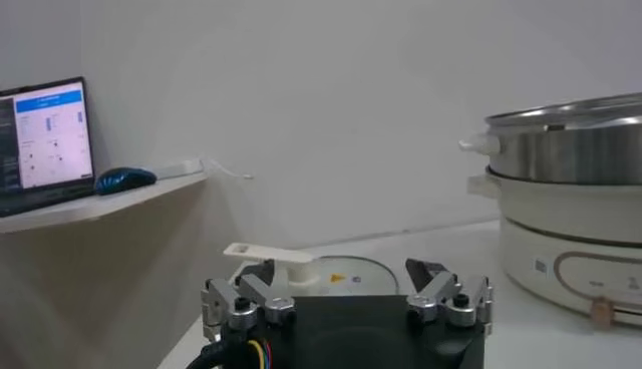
**The steamer at pixel (562, 141) or the spot at pixel (131, 70), which one's closer?**
The steamer at pixel (562, 141).

**depth from camera for the spot at pixel (260, 136)**
72 centimetres.

**What is the distance between the camera and the spot at pixel (137, 182)?**
54 centimetres.

